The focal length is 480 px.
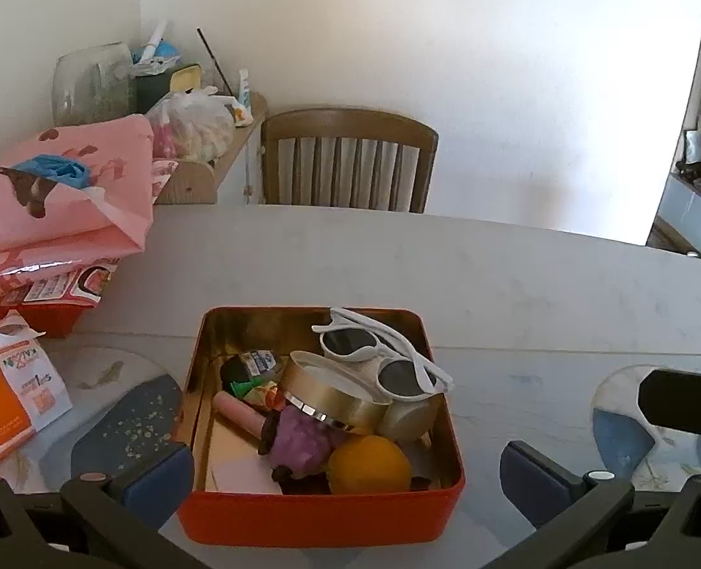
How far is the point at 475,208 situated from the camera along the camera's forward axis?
1393 millimetres

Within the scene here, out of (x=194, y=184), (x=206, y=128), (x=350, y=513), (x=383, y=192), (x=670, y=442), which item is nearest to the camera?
(x=350, y=513)

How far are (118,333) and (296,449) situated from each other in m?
0.259

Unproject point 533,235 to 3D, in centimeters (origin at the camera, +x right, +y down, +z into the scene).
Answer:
(28.2, -8.0, 70.0)

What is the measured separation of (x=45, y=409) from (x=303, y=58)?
1.085m

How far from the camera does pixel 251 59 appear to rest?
1143mm

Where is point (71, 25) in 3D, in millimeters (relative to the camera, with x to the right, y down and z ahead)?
(-518, -504, 692)

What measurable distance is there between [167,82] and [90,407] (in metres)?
0.721

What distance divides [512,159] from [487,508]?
119.2 centimetres

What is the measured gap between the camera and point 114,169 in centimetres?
48.0

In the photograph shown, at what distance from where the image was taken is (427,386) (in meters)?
0.309

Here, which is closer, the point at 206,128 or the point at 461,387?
the point at 461,387

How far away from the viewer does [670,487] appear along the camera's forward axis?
0.321 m

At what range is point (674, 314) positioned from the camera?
557 millimetres

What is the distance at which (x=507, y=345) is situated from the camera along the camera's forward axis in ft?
1.562

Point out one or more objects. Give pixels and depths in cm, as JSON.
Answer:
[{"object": "crowded red tin", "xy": [315, 520], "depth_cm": 26.0}]

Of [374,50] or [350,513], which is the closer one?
[350,513]

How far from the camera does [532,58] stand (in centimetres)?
114.6
